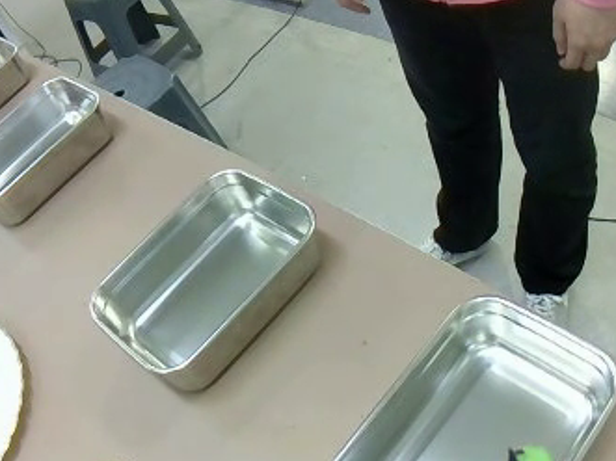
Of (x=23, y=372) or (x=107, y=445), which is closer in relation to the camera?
(x=107, y=445)

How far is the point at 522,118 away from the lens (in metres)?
1.056

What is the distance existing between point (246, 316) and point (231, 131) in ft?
5.718

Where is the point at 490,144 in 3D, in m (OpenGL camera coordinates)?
(0.371, 0.180, -1.334)

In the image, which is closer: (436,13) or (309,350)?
(309,350)

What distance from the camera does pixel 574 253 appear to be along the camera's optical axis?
1.324 metres

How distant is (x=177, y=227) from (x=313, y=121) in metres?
1.565

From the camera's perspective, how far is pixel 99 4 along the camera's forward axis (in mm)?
2191

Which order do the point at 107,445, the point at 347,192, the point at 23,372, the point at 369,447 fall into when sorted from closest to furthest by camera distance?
the point at 369,447 < the point at 107,445 < the point at 23,372 < the point at 347,192

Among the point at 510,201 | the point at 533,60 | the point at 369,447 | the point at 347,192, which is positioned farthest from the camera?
the point at 347,192

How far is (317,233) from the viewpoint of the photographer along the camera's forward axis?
0.543 m

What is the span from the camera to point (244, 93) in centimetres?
229.6

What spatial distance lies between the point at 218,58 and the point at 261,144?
54.4 centimetres

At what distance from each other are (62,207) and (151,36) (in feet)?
6.260

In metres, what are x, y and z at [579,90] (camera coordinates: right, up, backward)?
(0.419, 0.223, -0.972)

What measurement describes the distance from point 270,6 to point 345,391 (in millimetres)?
2344

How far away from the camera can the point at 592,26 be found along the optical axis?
73.1 cm

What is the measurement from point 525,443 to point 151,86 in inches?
55.25

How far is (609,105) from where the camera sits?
1.790 meters

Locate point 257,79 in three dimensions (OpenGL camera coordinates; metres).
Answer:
(-0.174, 0.536, -2.329)

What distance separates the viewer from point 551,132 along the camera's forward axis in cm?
104.5

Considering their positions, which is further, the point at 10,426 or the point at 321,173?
the point at 321,173

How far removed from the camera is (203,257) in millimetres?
612
